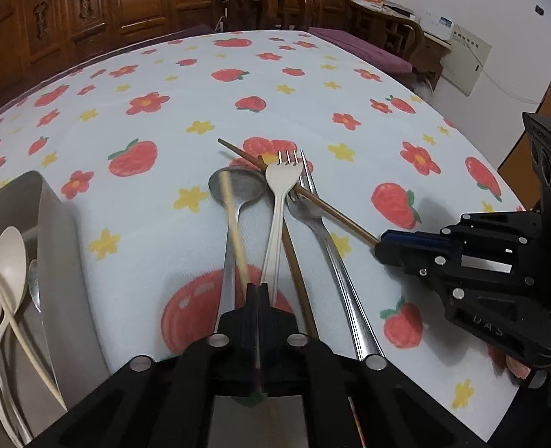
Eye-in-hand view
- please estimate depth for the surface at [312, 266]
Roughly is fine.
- 0.16 metres
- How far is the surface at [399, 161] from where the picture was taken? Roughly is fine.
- 0.24 metres
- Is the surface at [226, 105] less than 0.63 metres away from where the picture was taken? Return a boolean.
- True
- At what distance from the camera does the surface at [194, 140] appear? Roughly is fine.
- 0.22 metres
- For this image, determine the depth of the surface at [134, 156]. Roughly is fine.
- 0.20 metres
